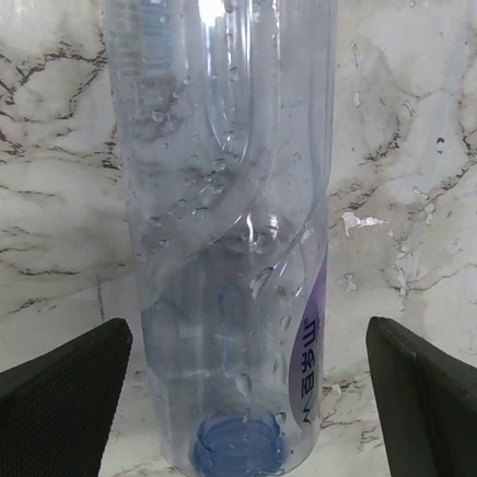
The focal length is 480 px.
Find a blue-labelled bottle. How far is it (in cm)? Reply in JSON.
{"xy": [222, 62], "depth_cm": 14.6}
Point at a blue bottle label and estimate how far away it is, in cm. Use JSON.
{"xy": [305, 367], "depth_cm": 13.3}
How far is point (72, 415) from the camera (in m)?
0.102
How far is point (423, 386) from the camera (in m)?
0.099
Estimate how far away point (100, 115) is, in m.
0.141
